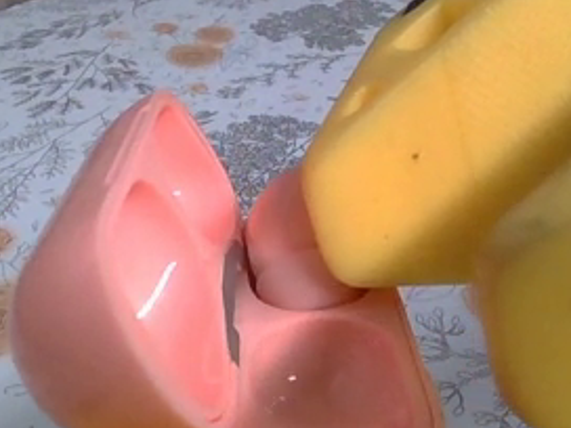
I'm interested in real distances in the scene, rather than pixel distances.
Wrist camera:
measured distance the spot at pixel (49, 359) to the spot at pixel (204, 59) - 21 inches
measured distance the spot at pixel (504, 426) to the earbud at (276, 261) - 10 inches
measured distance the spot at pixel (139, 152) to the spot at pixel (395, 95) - 1 inch
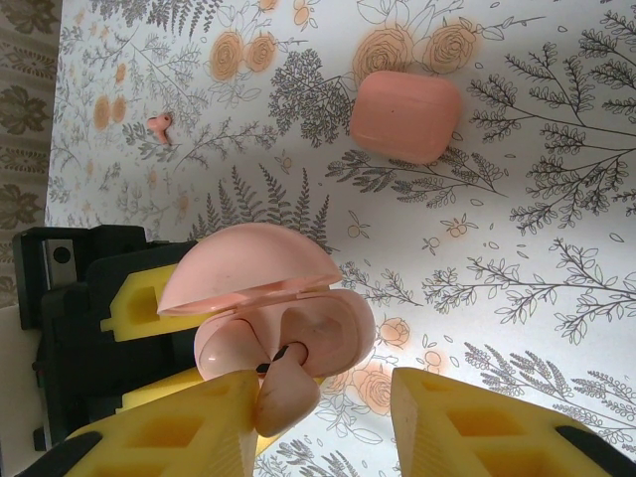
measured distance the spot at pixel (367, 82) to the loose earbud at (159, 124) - 9 inches
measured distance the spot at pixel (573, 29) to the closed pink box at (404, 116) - 3 inches
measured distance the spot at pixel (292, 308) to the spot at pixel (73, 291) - 4 inches
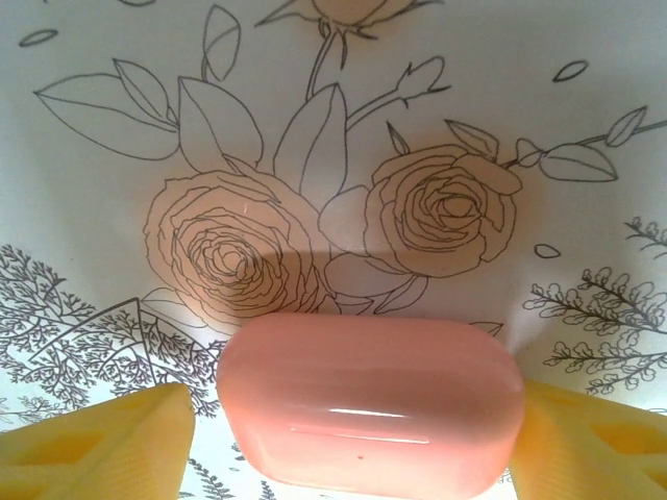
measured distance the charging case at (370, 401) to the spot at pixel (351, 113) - 2 inches
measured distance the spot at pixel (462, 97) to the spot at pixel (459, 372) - 2 inches
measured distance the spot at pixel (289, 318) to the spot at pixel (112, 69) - 2 inches
